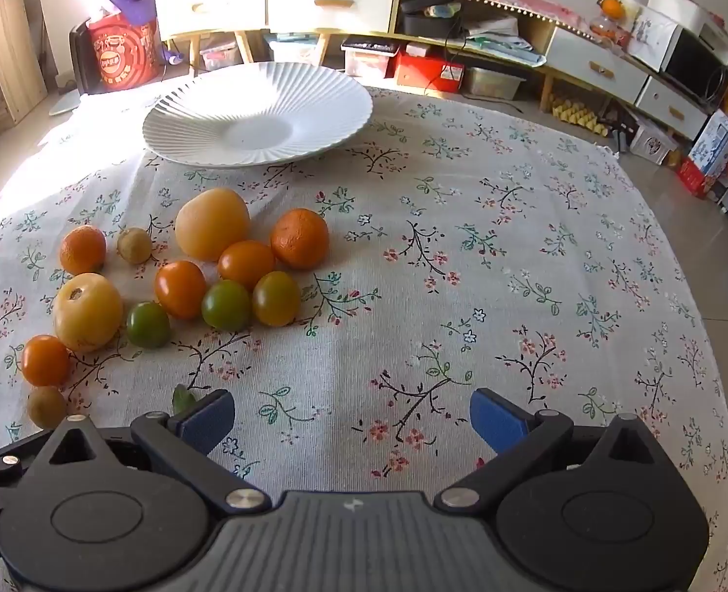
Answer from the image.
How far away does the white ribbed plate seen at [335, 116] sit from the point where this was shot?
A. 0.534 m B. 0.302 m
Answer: B
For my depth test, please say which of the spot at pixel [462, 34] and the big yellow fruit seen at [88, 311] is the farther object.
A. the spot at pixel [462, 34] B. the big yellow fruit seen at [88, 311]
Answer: A
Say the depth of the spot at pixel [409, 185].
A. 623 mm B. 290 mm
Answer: B
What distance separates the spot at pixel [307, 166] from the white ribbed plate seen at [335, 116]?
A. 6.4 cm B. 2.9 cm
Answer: A
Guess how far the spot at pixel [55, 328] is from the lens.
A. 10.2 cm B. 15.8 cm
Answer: B
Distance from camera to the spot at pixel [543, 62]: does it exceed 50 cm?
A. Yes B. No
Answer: A
